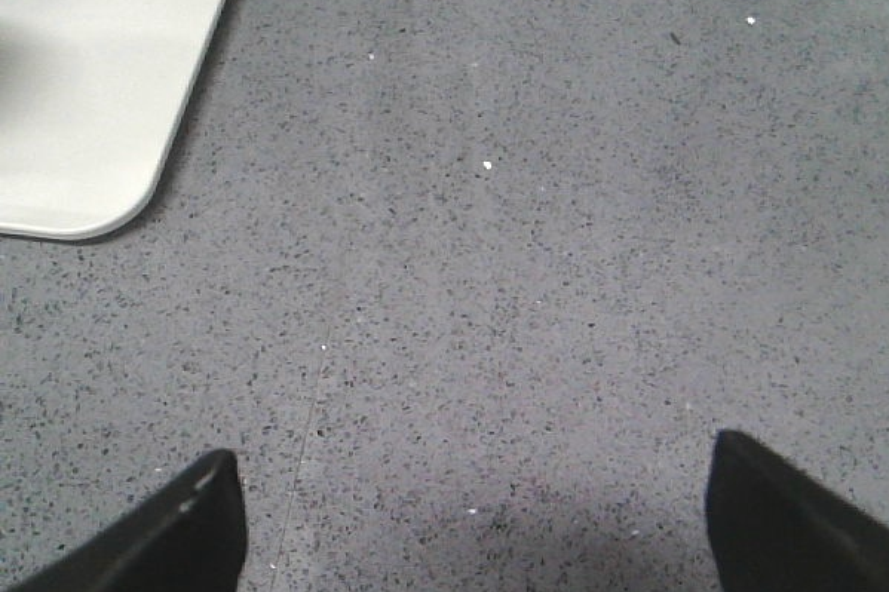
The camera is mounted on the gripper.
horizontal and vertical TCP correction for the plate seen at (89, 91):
left: 20.3 centimetres, up: 3.6 centimetres
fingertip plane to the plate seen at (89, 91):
29.7 centimetres
